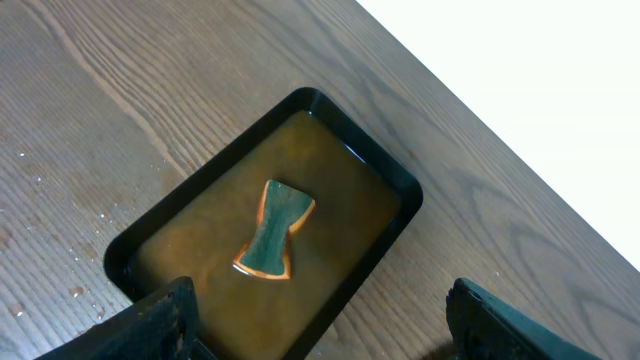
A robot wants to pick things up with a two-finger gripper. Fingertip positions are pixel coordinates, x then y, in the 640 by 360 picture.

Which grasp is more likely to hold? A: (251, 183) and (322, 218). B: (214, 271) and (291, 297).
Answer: A

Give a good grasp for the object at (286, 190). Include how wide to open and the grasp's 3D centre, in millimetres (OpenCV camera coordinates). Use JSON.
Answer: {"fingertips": [[246, 222], [299, 244]], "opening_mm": 58, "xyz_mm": [-51, 54, 335]}

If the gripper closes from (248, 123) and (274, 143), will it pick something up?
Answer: Yes

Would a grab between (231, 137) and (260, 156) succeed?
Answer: Yes

